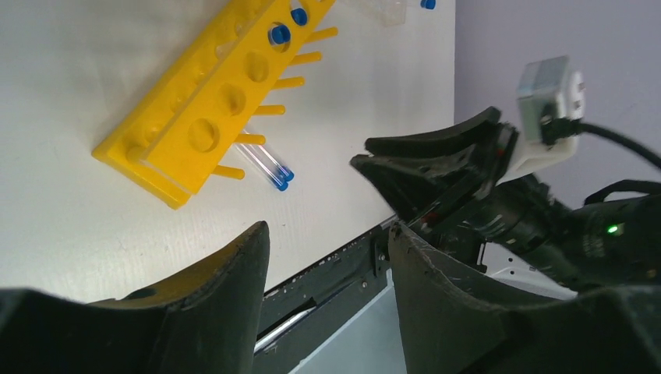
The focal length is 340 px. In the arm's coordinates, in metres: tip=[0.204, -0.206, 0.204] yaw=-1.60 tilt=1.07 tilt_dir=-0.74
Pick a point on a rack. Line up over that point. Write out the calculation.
Rack: pixel (224, 125)
Spot straight below the gripper: (155, 188)
Offset right in the picture ≈ 0.018 m
Offset up in the picture ≈ 0.049 m
Picture right, in the arm's axes = (cos(yaw), sin(yaw)) = (cos(-1.60), sin(-1.60)) = (-0.029, -1.000)
Picture up, in the arm's axes = (-sin(yaw), cos(yaw)) = (1.000, -0.029)
Move = offset right × picture right + offset up × picture up = 0.018 × (-0.029, -1.000) + 0.049 × (1.000, -0.029) = (0.048, -0.019) m
New position = tip + move = (0.204, -0.206) + (0.048, -0.019) = (0.252, -0.225) m
Length of the move = √(0.048² + (-0.019)²) = 0.052 m
Lined up before the move (within 0.02 m)? 0.052 ≥ 0.02, so no
